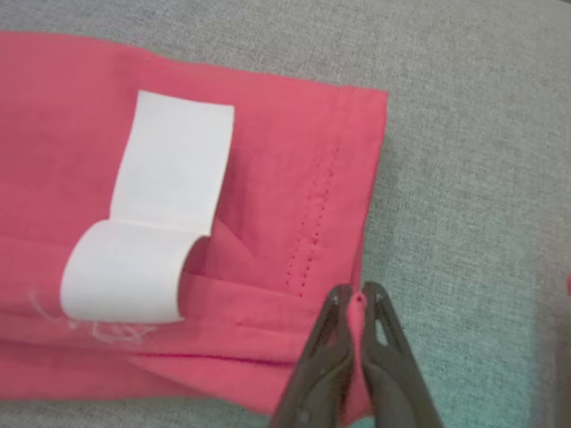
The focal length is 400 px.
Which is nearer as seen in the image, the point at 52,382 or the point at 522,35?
the point at 52,382

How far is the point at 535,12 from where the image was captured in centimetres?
19.3

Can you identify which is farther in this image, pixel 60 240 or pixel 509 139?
pixel 509 139

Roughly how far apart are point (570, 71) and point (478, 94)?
5.4 cm

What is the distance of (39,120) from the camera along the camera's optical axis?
0.126 metres

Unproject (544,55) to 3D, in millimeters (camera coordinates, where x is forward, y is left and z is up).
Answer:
(173, -118, 74)

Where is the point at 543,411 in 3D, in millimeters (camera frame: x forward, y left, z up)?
(107, -80, -62)

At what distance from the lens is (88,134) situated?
0.124m

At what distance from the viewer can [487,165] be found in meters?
0.143

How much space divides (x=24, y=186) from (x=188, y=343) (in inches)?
2.52

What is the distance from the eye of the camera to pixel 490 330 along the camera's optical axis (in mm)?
117

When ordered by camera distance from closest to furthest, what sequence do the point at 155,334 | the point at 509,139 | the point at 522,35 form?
the point at 155,334
the point at 509,139
the point at 522,35

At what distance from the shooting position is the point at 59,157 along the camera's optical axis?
0.400 ft

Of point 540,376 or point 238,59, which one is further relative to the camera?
point 238,59

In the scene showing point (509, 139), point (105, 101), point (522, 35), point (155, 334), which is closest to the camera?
point (155, 334)

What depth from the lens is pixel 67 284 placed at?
96mm

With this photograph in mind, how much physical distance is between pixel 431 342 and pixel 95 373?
9.6 centimetres

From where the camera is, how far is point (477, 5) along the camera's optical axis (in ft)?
0.623

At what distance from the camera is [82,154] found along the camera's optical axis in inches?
4.80

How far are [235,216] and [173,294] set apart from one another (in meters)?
0.035

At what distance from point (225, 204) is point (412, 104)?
0.084m

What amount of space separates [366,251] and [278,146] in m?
0.043

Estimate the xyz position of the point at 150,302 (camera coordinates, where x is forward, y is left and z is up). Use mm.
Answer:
(94, 30, -20)
